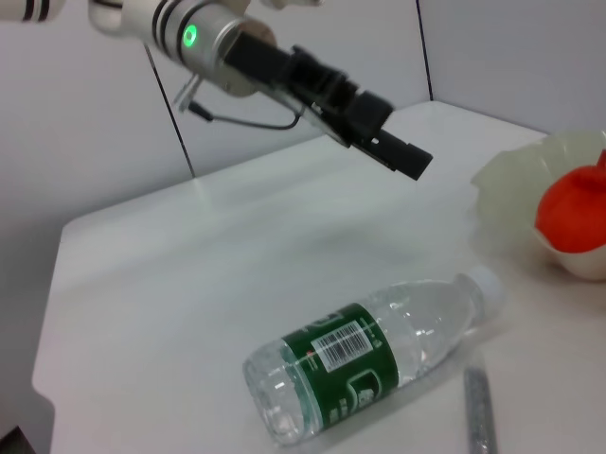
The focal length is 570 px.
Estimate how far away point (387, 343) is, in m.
0.34
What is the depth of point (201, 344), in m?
0.48
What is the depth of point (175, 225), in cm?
72.3
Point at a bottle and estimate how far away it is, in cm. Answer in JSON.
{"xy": [310, 378], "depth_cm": 32.7}
